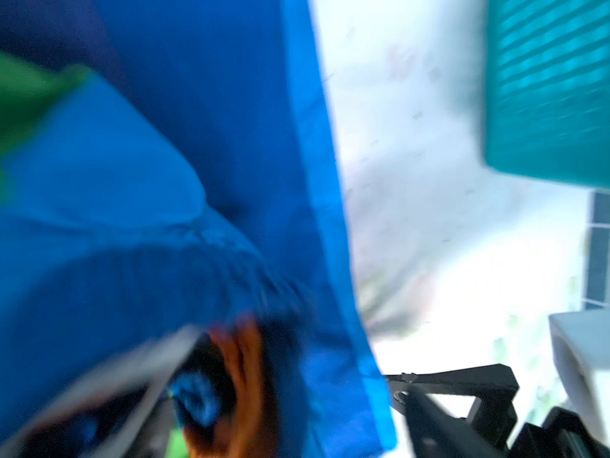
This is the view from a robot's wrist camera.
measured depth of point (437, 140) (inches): 8.8
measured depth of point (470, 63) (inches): 8.9
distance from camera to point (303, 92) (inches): 6.3
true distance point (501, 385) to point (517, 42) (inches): 8.7
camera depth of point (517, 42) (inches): 8.2
